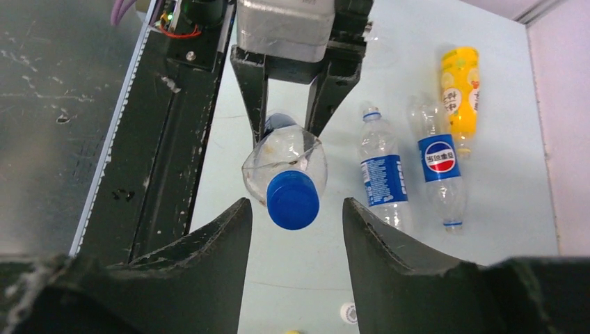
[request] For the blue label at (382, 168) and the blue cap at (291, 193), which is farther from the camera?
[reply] the blue label
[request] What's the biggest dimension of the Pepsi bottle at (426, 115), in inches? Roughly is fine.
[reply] 11 inches
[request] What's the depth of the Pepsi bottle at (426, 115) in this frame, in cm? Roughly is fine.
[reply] 55 centimetres
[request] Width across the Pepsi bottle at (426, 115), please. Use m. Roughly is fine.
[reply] 0.06 metres
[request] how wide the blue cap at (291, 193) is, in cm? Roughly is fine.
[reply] 3 centimetres
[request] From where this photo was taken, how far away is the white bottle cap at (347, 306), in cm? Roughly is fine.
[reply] 44 centimetres
